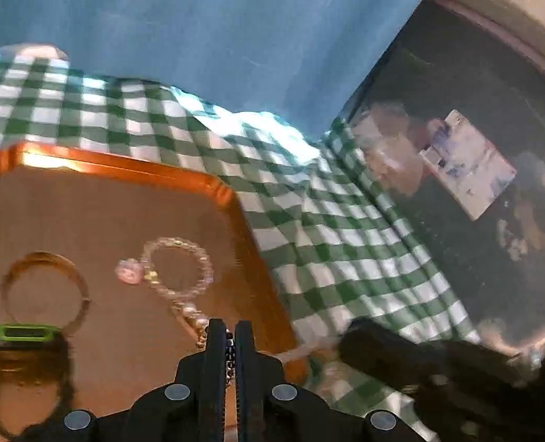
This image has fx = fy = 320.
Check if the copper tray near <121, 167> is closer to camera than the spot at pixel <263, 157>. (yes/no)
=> yes
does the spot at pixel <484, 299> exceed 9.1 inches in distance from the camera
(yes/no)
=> yes
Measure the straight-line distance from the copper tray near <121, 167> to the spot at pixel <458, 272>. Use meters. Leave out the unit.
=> 0.504
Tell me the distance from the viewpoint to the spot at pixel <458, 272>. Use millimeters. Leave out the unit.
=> 461
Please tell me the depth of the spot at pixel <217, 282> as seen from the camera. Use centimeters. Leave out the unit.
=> 26.8
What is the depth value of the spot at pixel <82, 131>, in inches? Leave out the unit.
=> 11.7
